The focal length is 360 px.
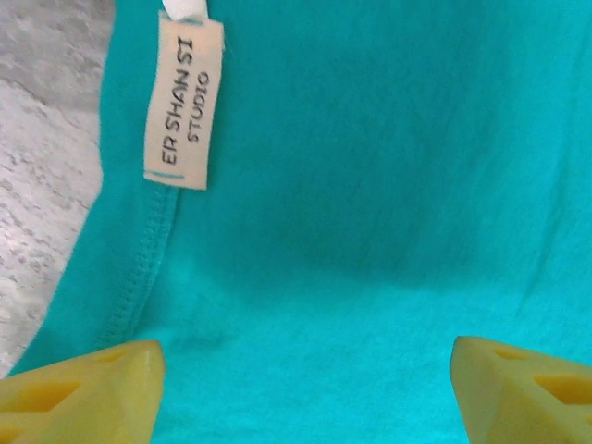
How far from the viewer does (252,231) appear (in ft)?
0.342

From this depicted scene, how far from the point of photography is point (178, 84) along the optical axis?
89mm

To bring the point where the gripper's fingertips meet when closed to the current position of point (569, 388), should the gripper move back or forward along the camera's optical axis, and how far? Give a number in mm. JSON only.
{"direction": "back", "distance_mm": 23}

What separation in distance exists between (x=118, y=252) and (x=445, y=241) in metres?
0.095

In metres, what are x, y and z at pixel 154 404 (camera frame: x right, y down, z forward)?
(-0.036, 0.045, 0.089)

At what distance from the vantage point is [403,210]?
0.106m

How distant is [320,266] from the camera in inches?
4.29

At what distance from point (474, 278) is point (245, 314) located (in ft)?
0.237

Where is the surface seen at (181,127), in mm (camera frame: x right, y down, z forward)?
(-30, -24, 92)

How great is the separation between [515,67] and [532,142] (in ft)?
0.070

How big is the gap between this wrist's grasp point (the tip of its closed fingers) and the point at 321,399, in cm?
4.0

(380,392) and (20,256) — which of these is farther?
(380,392)

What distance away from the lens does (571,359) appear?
0.126 meters

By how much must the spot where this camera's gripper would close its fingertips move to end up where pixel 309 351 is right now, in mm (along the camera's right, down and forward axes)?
(2, 6, 24)

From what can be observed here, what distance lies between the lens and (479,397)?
80mm

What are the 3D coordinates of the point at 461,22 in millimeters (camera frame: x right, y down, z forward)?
(41, -51, 91)

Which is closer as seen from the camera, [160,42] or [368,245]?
[160,42]

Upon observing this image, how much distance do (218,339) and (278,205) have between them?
46 mm

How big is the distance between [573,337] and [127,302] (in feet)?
0.478

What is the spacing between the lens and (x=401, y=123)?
0.098m

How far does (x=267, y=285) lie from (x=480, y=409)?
62 mm

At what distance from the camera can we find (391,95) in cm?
9.6

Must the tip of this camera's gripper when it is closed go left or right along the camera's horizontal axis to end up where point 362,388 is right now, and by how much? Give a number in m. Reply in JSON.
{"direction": "right", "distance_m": 0.020}

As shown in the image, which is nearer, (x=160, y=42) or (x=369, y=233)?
(x=160, y=42)

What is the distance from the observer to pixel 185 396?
0.386ft
